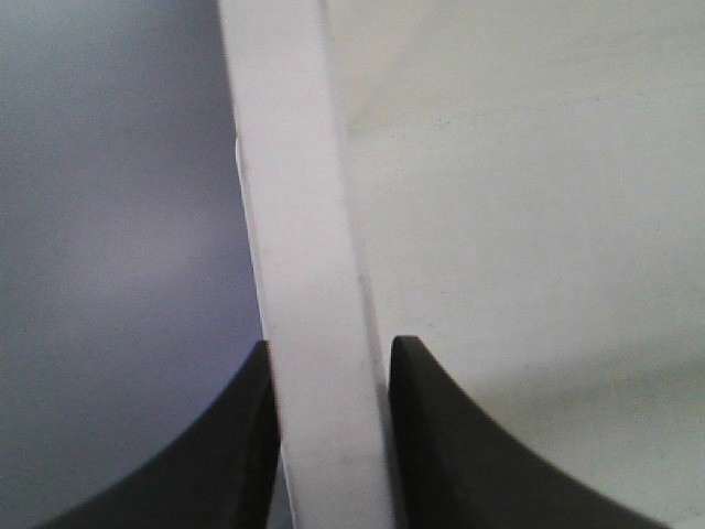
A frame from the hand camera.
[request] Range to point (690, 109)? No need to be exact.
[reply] 332 millimetres.
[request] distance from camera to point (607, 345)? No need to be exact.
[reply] 307 millimetres.
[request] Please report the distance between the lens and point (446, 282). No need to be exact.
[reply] 301 millimetres.
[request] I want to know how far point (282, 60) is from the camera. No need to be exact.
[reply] 90 millimetres.
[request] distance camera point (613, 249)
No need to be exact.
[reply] 317 millimetres.
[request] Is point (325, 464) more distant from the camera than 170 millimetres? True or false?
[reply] False.
